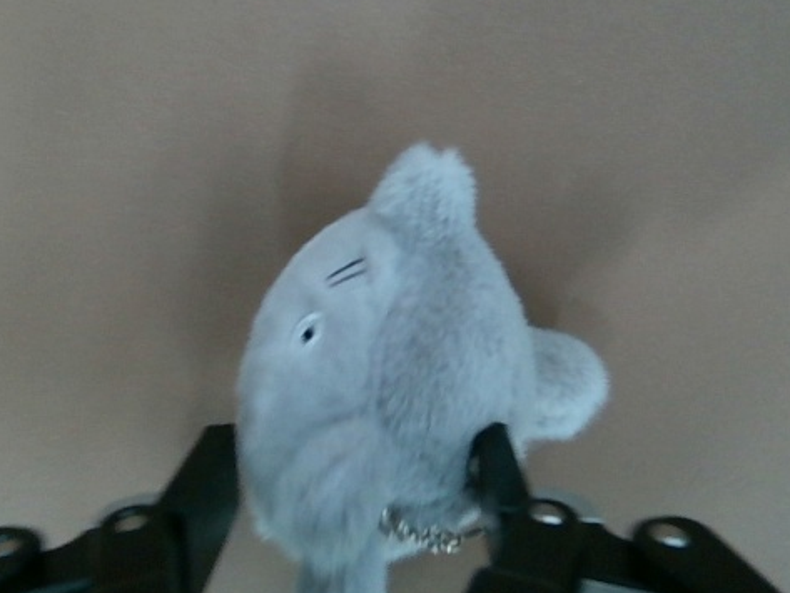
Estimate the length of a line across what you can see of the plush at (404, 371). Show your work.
Physical size ≈ 7.6 cm
Endpoints: (253, 514), (507, 276)
Size in pixels = √((507 − 253)² + (514 − 276)²) = 348 px
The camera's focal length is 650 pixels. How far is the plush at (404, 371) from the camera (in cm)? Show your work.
Depth = focal length × physical size / size in pixels = 650 × 7.6 / 348 = 14.2 cm
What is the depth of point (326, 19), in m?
0.18
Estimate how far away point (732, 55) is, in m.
0.18
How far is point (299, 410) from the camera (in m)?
0.14
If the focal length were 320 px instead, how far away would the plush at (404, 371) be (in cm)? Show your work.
Depth = focal length × physical size / size in pixels = 320 × 7.6 / 348 = 7.0 cm
